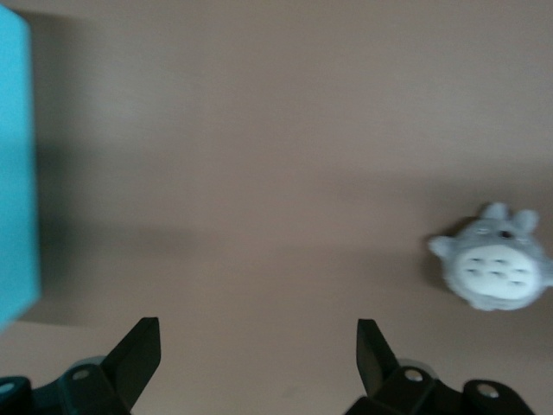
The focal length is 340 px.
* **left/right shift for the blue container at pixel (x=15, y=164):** Left by 24.6 centimeters
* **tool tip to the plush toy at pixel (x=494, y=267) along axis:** 16.6 centimeters
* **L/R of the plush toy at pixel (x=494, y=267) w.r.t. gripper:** Right
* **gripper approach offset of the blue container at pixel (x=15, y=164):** 16.6 centimeters
